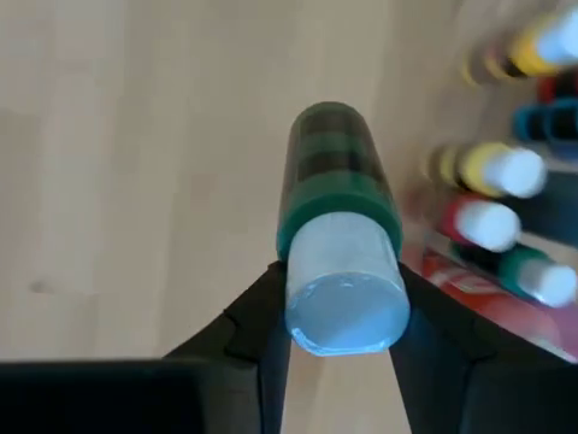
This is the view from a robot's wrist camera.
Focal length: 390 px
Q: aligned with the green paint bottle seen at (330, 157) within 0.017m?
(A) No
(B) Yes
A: A
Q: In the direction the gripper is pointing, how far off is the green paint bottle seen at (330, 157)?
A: 0.016m.
